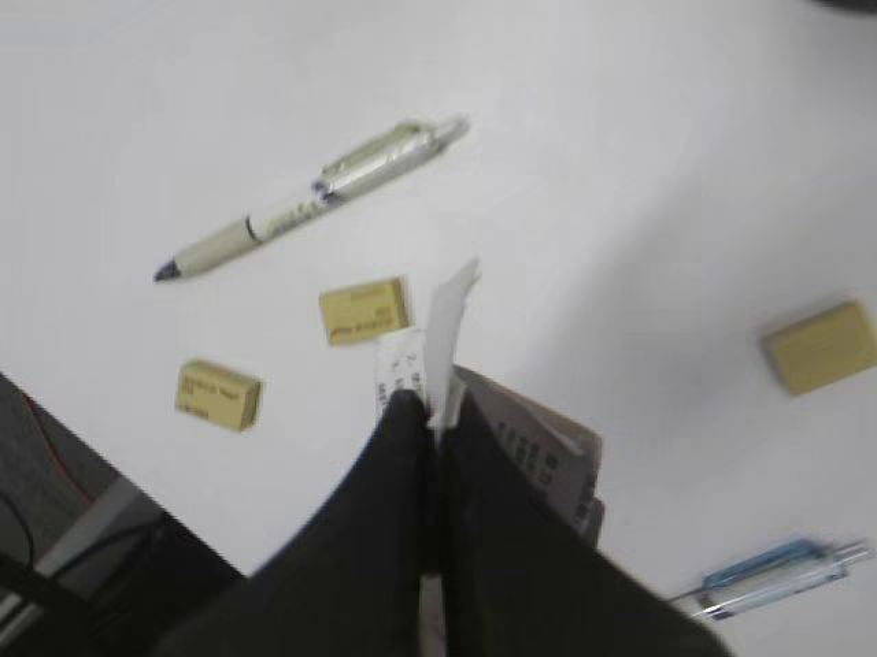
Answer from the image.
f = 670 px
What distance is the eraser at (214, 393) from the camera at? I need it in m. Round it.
About 0.29 metres.
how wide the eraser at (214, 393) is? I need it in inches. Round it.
About 1 inch.
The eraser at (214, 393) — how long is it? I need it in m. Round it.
About 0.03 metres.
